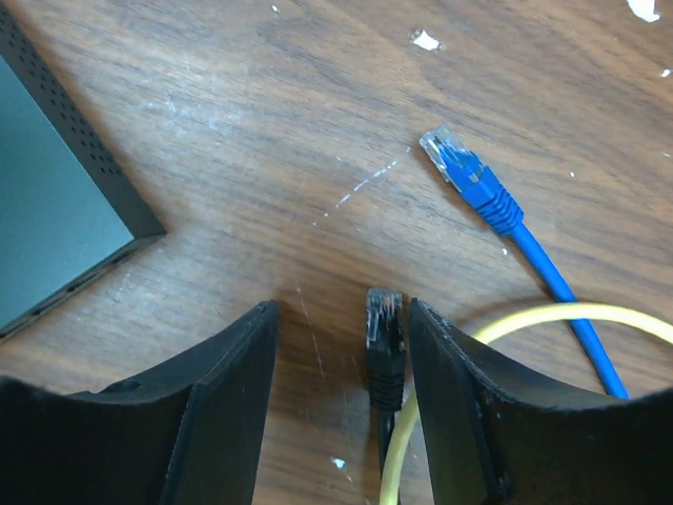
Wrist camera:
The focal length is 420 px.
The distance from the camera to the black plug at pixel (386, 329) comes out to 14.5 cm.
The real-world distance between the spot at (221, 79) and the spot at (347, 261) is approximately 7.7 cm.
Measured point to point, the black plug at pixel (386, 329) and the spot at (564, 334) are 7.2 cm apart.
